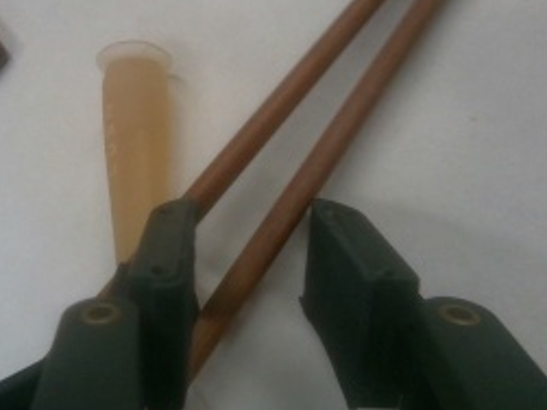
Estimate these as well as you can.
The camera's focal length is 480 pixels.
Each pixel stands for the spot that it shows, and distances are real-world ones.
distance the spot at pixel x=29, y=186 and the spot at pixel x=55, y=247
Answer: 24mm
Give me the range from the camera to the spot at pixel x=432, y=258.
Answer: 108mm
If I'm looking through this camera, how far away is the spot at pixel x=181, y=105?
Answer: 134mm
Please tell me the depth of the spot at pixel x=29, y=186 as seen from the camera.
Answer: 143mm
